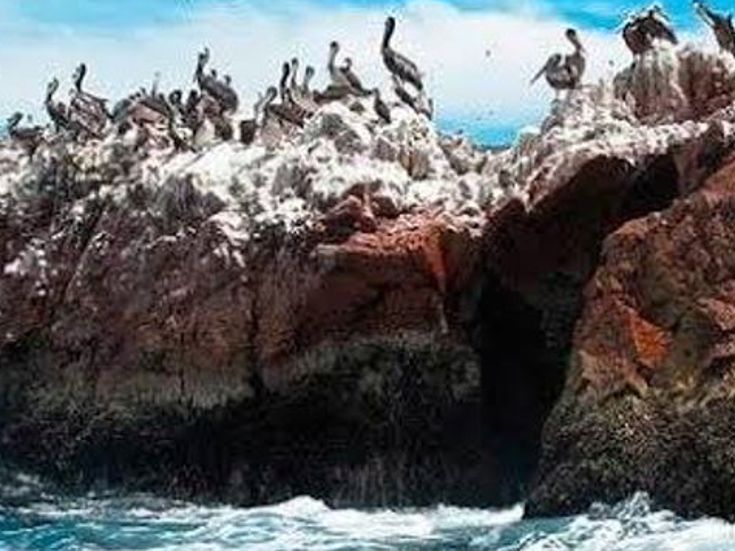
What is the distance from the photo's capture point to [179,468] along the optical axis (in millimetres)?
24468

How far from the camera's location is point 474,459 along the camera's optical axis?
73.9ft

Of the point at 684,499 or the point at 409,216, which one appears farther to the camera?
the point at 409,216

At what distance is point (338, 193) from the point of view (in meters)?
23.3

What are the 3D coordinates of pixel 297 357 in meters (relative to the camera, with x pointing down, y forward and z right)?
(1.00, 23.33, -0.85)

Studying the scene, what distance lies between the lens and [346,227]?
2306 cm

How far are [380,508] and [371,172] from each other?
13.9ft

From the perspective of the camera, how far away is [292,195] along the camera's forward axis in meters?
24.0

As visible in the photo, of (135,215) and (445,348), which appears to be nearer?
(445,348)

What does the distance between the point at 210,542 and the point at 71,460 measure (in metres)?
7.18

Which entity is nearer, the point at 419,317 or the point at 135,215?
the point at 419,317

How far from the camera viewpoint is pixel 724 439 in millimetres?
17993

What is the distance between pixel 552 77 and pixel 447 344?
14.2 ft

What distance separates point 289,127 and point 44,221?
5.75 metres

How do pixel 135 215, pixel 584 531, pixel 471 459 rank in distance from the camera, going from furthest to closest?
pixel 135 215
pixel 471 459
pixel 584 531

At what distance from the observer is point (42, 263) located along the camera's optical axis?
2934 centimetres

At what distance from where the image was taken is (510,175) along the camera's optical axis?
2346cm

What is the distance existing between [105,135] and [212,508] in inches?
373

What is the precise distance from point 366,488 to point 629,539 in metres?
6.02

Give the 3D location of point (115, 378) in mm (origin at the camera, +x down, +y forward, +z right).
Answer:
(1408, 26132, -3429)

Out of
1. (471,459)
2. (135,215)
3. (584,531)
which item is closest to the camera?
(584,531)

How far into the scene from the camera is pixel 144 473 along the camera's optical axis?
25009 mm

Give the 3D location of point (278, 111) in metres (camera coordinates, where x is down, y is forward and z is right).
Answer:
(-2.30, 26.93, -1.25)
